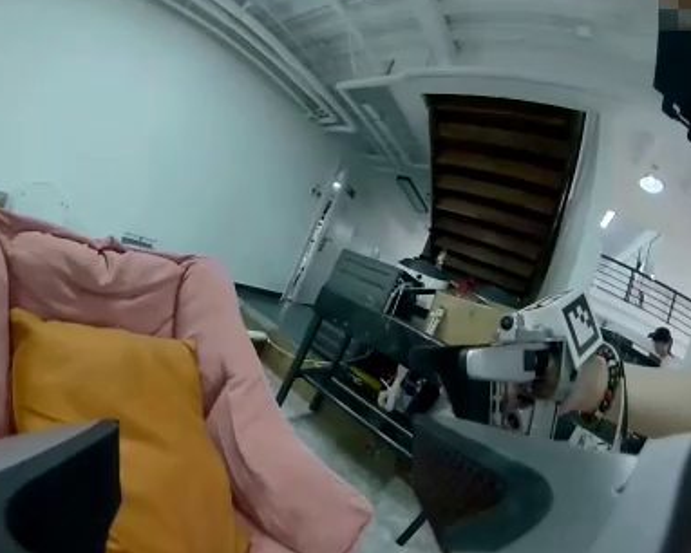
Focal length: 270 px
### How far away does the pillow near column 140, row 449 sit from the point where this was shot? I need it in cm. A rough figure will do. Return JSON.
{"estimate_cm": 27}

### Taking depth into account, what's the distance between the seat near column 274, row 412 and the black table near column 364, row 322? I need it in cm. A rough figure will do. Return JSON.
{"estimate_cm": 79}

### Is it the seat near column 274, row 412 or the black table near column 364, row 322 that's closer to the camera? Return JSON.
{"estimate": "seat"}

